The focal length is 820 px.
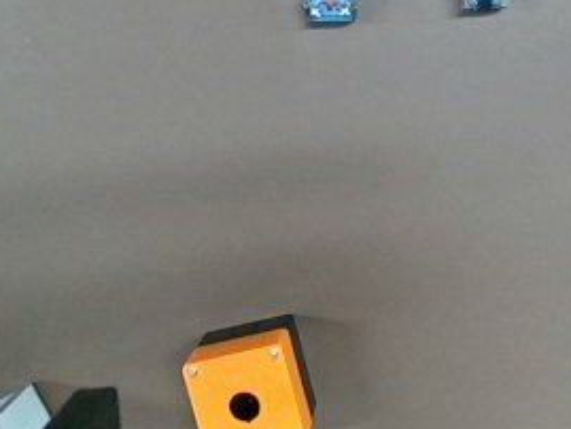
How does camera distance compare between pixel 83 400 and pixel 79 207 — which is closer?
pixel 83 400

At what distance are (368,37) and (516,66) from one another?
112 millimetres

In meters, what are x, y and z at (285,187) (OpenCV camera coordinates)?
(0.001, -0.021, 0.633)

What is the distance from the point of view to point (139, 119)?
0.638 m

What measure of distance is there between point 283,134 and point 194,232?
0.336 ft

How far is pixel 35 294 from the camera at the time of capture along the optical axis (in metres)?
0.684

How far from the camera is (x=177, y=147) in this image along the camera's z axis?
638mm

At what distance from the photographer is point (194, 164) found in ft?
2.098

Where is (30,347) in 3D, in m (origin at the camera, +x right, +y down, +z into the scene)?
(-0.194, 0.099, 0.695)

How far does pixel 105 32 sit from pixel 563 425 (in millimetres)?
464

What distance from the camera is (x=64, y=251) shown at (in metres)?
0.672

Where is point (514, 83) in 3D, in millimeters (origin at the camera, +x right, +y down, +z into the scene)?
(169, -96, 587)

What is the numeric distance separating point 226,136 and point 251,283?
0.377 ft

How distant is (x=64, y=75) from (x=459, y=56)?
0.970 ft

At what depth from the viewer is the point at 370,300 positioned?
0.644 meters

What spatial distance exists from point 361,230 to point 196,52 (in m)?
0.183

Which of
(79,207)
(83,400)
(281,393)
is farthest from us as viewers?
(79,207)

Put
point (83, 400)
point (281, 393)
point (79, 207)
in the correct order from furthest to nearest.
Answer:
point (79, 207) → point (281, 393) → point (83, 400)

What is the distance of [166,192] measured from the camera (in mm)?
648

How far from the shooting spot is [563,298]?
0.620 metres

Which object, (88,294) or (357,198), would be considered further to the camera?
(88,294)

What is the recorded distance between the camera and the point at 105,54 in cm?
63.0
